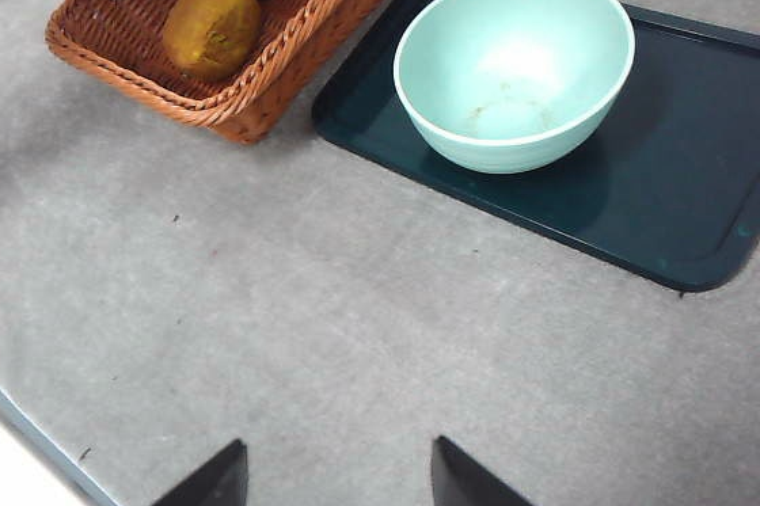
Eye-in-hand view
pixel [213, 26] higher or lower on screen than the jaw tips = higher
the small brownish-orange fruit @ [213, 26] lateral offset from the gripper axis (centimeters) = 8 to the left
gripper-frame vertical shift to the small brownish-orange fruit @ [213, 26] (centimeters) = 10 up
